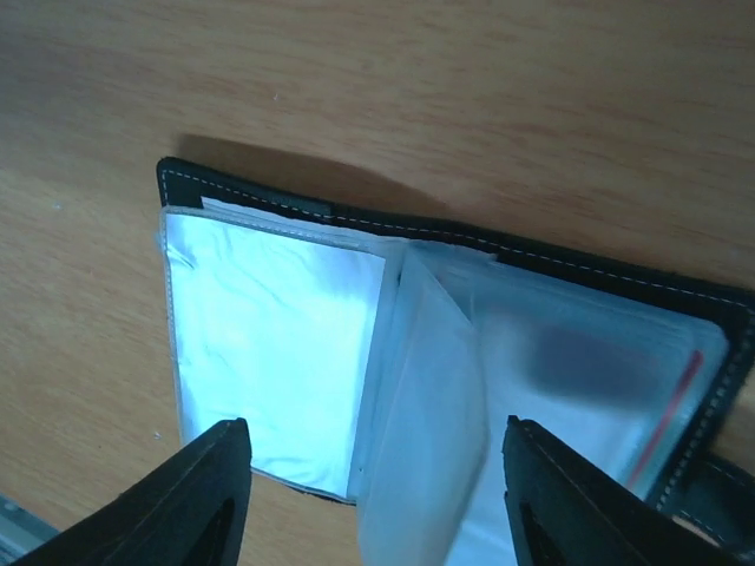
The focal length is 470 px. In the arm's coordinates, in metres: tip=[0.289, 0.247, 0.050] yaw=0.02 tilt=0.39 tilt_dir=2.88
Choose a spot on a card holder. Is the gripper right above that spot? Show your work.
Card holder: at (300, 297)
Where the gripper would land: (412, 385)
Error right in the image: about -0.032 m
Error up in the image: about 0.018 m
Image right, in the arm's axes = (cos(yaw), sin(yaw)) = (cos(0.02), sin(0.02)) = (1.000, 0.020)
Image up, in the arm's axes = (-sin(yaw), cos(yaw)) = (-0.020, 1.000)
Move = error right * image right + error up * image up = -0.032 * (1.000, 0.020) + 0.018 * (-0.020, 1.000) = (-0.032, 0.017) m
Goal = tip + move = (0.289, 0.247) + (-0.032, 0.017) = (0.257, 0.264) m
Distance to move = sqrt((-0.032)^2 + 0.017^2) = 0.036 m
Lined up (within 0.02 m)? 0.036 >= 0.02, so no
